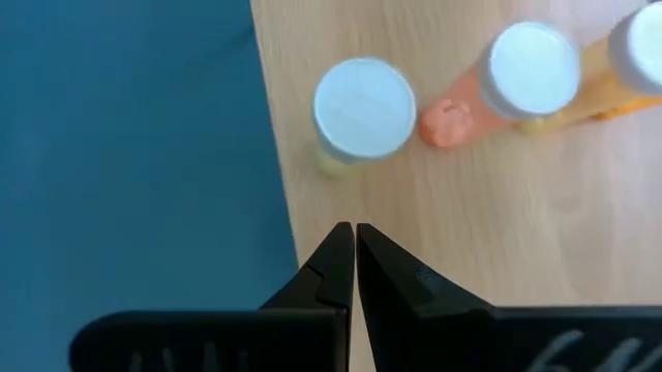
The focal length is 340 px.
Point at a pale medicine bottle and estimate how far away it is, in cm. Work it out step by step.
Position in the image: (361, 109)
Edge pixels: (360, 58), (368, 160)
Apparent span = √((368 - 360)² + (160 - 58)²) = 102 px
Real span ≈ 2.7 cm
Distance = focal length × real span / apparent span = 340 × 2.7 / 102 = 9.0 cm
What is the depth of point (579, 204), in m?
0.155
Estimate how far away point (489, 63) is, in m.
0.091
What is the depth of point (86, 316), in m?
0.265
